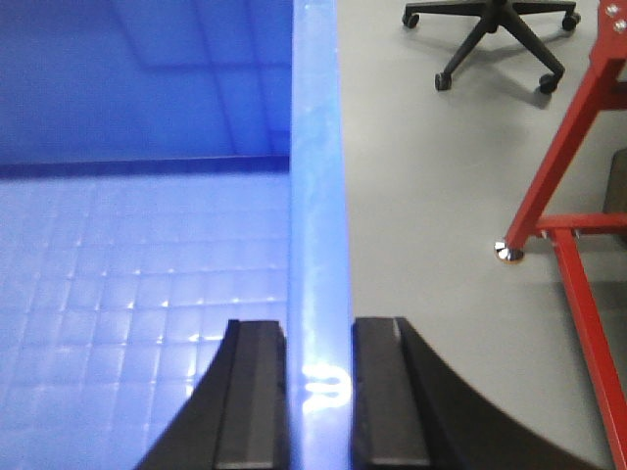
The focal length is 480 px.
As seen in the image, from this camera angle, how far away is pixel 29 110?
32.2 cm

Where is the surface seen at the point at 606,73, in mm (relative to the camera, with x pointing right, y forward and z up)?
(518, 838, 261)

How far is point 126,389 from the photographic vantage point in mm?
257

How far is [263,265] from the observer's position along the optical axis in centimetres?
32.3

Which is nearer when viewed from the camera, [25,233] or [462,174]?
[25,233]

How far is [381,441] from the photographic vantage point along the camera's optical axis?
7.7 cm

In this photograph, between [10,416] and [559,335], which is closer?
[10,416]

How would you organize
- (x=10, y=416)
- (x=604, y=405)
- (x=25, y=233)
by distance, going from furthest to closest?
(x=604, y=405)
(x=25, y=233)
(x=10, y=416)

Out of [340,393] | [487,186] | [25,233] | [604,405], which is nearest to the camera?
[340,393]

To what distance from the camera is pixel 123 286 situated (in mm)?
285

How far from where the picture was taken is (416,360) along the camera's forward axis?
0.295ft

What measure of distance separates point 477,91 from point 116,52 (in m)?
1.617

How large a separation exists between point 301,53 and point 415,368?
0.116m

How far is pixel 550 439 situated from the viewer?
3.491 ft

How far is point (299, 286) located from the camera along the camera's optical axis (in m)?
0.101

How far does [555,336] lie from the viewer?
117.3 centimetres

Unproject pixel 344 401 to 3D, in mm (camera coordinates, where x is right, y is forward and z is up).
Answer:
(7, 99, -37)

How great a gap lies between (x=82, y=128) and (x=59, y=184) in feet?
0.147

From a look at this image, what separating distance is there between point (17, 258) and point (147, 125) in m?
0.138

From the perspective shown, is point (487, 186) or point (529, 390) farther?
point (487, 186)

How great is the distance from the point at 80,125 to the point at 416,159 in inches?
53.67

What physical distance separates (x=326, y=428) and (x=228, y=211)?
219 mm

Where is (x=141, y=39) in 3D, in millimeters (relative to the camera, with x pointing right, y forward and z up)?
(-97, 275, 105)
